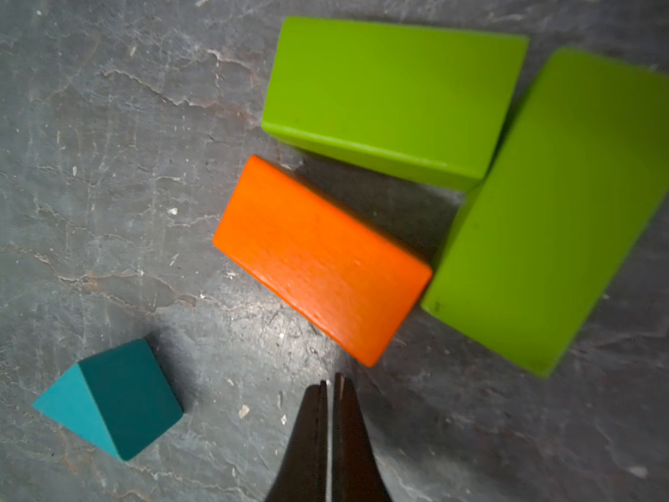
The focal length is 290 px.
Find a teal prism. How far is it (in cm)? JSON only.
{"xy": [111, 399], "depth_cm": 11.5}
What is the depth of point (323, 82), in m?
0.079
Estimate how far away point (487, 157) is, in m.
0.067
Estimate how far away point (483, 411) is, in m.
0.096
